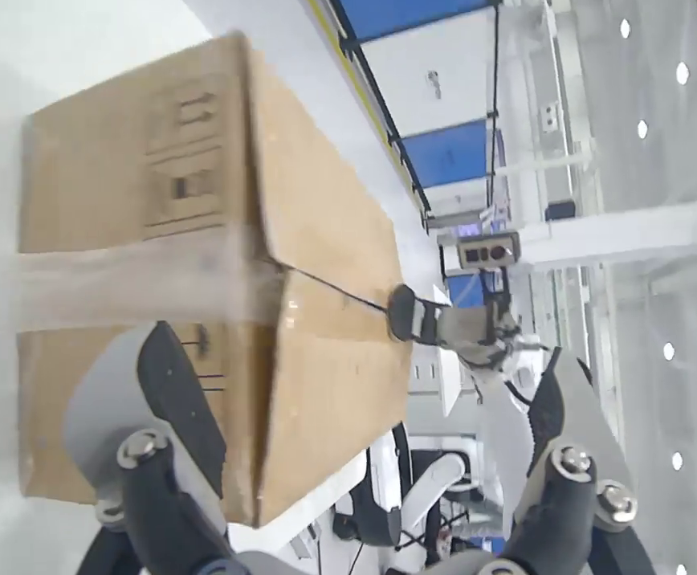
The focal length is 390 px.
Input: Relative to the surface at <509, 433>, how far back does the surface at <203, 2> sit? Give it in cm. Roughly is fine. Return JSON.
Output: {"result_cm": 105}
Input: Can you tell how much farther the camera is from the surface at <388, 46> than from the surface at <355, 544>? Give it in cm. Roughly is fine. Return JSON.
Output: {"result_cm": 68}
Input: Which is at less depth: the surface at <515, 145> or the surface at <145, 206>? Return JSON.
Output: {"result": "surface at <145, 206>"}
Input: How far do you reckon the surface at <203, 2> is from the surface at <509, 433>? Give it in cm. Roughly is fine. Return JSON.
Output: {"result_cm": 176}
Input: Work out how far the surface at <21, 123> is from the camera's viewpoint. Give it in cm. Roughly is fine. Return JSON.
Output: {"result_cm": 25}
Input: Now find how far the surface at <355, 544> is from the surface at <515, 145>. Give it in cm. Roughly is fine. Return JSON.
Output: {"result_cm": 525}
